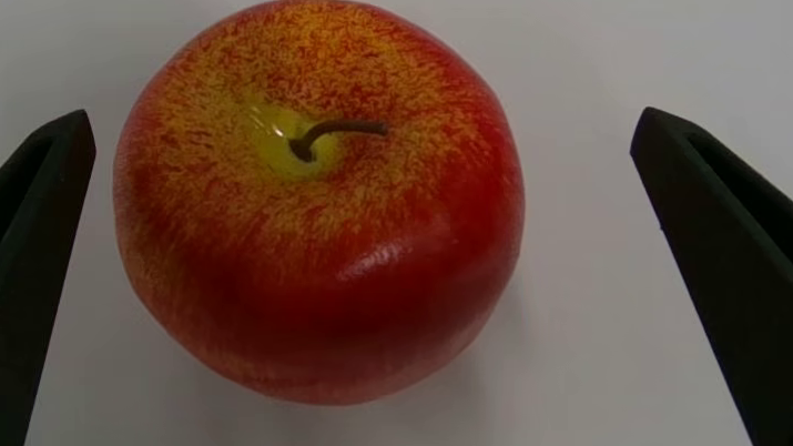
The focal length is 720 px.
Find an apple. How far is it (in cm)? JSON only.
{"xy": [319, 200], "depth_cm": 12.0}
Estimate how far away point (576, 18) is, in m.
0.23
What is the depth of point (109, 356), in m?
0.18
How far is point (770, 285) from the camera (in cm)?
8.5
